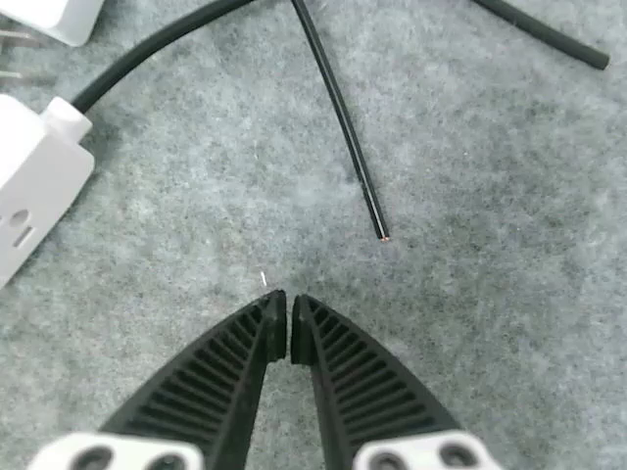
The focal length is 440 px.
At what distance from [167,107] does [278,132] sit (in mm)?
36

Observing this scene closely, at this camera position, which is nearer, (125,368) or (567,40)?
(125,368)

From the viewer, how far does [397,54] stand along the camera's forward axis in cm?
14.9

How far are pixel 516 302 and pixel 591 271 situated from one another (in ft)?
0.09

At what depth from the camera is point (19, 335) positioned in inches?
5.11

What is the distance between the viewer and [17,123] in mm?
107

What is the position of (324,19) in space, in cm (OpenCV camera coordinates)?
(0.0, -7.2, 14.8)

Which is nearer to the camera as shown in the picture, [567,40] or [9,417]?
[9,417]

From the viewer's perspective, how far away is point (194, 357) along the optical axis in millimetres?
97

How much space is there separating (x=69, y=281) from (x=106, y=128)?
1.89 inches

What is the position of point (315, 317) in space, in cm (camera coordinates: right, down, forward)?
(-0.2, 2.2, 12.0)

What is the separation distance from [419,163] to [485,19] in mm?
56

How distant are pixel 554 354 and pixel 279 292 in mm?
91

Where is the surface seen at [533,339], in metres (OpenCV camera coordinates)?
(0.067, 0.033, 0.143)

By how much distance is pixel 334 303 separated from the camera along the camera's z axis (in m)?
0.14

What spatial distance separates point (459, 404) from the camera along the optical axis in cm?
13.8

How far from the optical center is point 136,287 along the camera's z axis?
0.440 ft

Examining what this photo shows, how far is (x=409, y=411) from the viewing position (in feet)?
0.28

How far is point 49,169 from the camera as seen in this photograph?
0.12 metres
